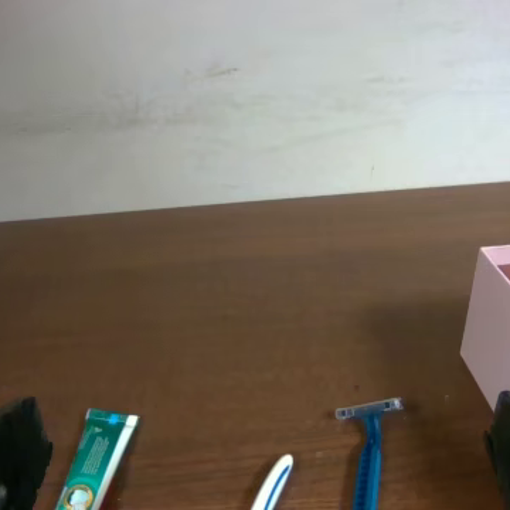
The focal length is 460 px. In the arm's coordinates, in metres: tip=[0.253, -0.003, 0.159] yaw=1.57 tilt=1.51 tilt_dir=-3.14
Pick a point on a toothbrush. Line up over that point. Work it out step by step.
Toothbrush: at (272, 488)
Spot straight below the gripper: below the picture
Error right in the picture ≈ -0.010 m
Error up in the picture ≈ 0.092 m
Picture right, in the arm's axes = (cos(yaw), sin(yaw)) = (cos(1.57), sin(1.57)) = (0.001, 1.000)
Picture up, in the arm's axes = (-sin(yaw), cos(yaw)) = (-1.000, 0.001)
Move = error right * picture right + error up * picture up = -0.010 * (0.001, 1.000) + 0.092 * (-1.000, 0.001) = (-0.092, -0.010) m
Goal = tip + move = (0.253, -0.003) + (-0.092, -0.010) = (0.161, -0.013) m
Length of the move = sqrt((-0.092)^2 + (-0.010)^2) = 0.093 m
Lined up to begin with (within 0.02 m)? 0.093 >= 0.02, so no
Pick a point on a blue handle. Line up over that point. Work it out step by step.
Blue handle: at (370, 462)
Spot straight below the gripper: below the picture
Error right in the picture ≈ 0.047 m
Error up in the picture ≈ 0.106 m
Picture right, in the arm's axes = (cos(yaw), sin(yaw)) = (cos(1.57), sin(1.57)) = (0.001, 1.000)
Picture up, in the arm's axes = (-sin(yaw), cos(yaw)) = (-1.000, 0.001)
Move = error right * picture right + error up * picture up = 0.047 * (0.001, 1.000) + 0.106 * (-1.000, 0.001) = (-0.106, 0.047) m
Goal = tip + move = (0.253, -0.003) + (-0.106, 0.047) = (0.147, 0.044) m
Length of the move = sqrt((-0.106)^2 + 0.047^2) = 0.116 m
Lined up to begin with (within 0.02 m)? 0.116 >= 0.02, so no
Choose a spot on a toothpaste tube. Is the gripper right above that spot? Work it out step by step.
Toothpaste tube: at (108, 425)
Spot straight below the gripper: below the picture
Error right in the picture ≈ -0.117 m
Error up in the picture ≈ 0.140 m
Picture right, in the arm's axes = (cos(yaw), sin(yaw)) = (cos(1.57), sin(1.57)) = (0.001, 1.000)
Picture up, in the arm's axes = (-sin(yaw), cos(yaw)) = (-1.000, 0.001)
Move = error right * picture right + error up * picture up = -0.117 * (0.001, 1.000) + 0.140 * (-1.000, 0.001) = (-0.140, -0.117) m
Goal = tip + move = (0.253, -0.003) + (-0.140, -0.117) = (0.113, -0.120) m
Length of the move = sqrt((-0.140)^2 + (-0.117)^2) = 0.182 m
Lined up (within 0.02 m)? 0.182 >= 0.02, so no
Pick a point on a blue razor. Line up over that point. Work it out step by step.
Blue razor: at (370, 411)
Spot straight below the gripper: below the picture
Error right in the picture ≈ 0.053 m
Error up in the picture ≈ 0.140 m
Picture right, in the arm's axes = (cos(yaw), sin(yaw)) = (cos(1.57), sin(1.57)) = (0.001, 1.000)
Picture up, in the arm's axes = (-sin(yaw), cos(yaw)) = (-1.000, 0.001)
Move = error right * picture right + error up * picture up = 0.053 * (0.001, 1.000) + 0.140 * (-1.000, 0.001) = (-0.140, 0.053) m
Goal = tip + move = (0.253, -0.003) + (-0.140, 0.053) = (0.113, 0.050) m
Length of the move = sqrt((-0.140)^2 + 0.053^2) = 0.150 m
Lined up to begin with (within 0.02 m)? 0.150 >= 0.02, so no
